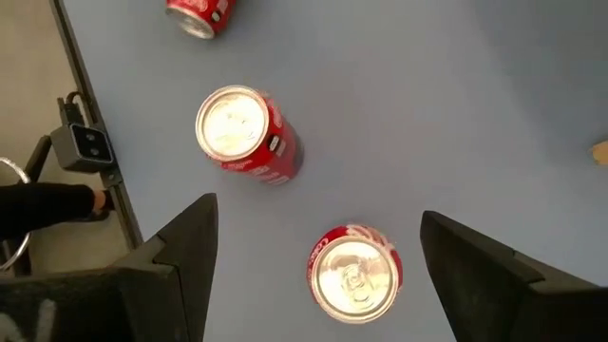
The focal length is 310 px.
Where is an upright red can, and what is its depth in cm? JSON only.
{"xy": [353, 272], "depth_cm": 19.0}
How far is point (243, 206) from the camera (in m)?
0.327
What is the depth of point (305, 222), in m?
0.315
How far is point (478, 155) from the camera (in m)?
0.302
